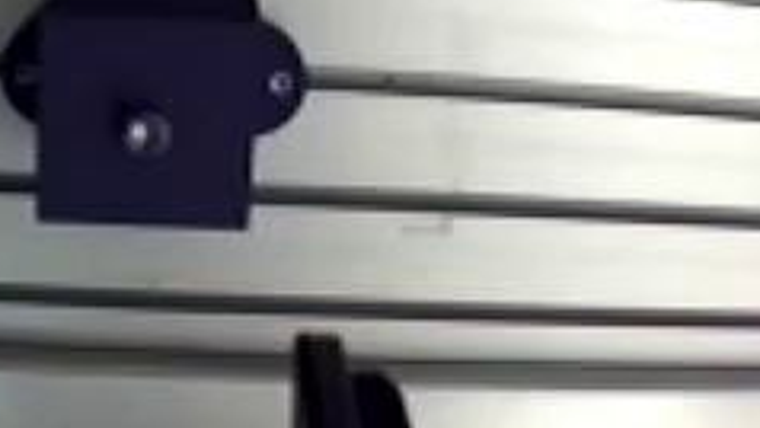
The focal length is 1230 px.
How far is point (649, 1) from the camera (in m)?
0.470
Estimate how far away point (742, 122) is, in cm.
49.1
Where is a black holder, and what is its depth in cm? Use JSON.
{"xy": [151, 78], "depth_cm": 40.9}
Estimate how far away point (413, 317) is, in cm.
52.6
